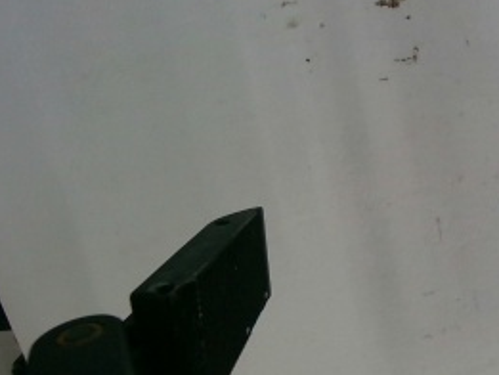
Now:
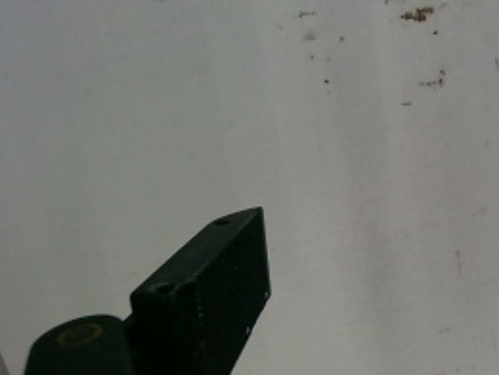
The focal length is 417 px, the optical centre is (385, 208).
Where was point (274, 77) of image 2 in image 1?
[260, 61]
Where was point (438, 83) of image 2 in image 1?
[413, 58]
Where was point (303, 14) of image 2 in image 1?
[284, 2]
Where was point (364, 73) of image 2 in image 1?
[343, 54]
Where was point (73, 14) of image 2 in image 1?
[75, 9]
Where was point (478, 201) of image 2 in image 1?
[455, 170]
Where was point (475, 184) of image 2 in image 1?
[451, 154]
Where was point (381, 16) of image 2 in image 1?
[357, 3]
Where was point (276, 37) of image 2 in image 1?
[261, 24]
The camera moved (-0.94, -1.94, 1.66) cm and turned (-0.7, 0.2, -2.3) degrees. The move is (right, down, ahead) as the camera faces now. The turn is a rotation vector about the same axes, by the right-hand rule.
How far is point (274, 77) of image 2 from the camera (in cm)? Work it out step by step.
Same point in image 1: (260, 61)
Lens distortion: small
Without the rotation = (260, 61) rotated by (0.7, -0.2, 2.3) degrees = (264, 50)
Disparity in y = 50 − 77 = -27 px
Pixels from centre = 50 − 208 = -158 px
Depth = (focal length × move down − pixels from centre × move ahead) / disparity = (417 × (-1.94) − (-158) × 1.66) / (-27) = (-808.98 − (-262.28)) / (-27) = -546.7 / (-27) = 20.2 cm
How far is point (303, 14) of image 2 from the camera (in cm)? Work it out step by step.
Same point in image 1: (284, 2)
Lens distortion: small
Without the rotation = (284, 2) rotated by (0.7, -0.2, 2.3) degrees = (290, -9)
Disparity in y = -9 − 14 = -23 px
Pixels from centre = -9 − 208 = -217 px
Depth = (focal length × move down − pixels from centre × move ahead) / disparity = (417 × (-1.94) − (-217) × 1.66) / (-23) = (-808.98 − (-360.22)) / (-23) = -448.76 / (-23) = 19.5 cm
